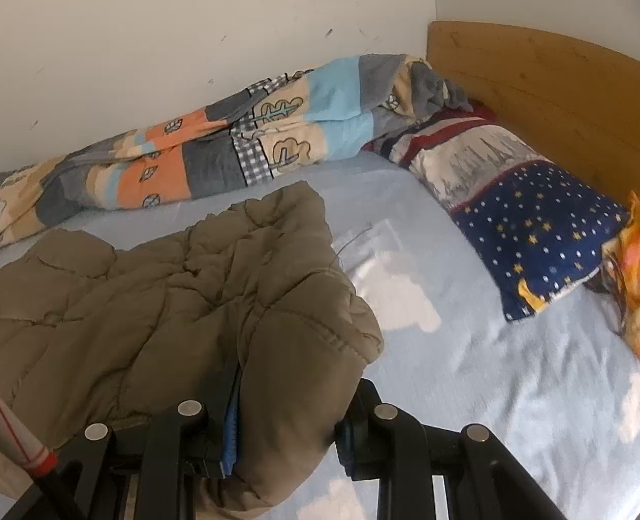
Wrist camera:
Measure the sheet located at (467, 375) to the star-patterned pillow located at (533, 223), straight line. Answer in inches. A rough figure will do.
Close to 11 inches.
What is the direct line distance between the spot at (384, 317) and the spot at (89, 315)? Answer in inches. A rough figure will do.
The distance is about 12 inches.
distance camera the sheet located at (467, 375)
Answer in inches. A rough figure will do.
12 inches, roughly.
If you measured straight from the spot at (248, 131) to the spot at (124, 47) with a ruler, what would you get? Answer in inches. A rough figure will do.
Close to 26 inches.
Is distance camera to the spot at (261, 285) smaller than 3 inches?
No.
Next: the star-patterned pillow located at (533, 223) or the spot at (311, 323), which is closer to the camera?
The spot at (311, 323) sits closer.
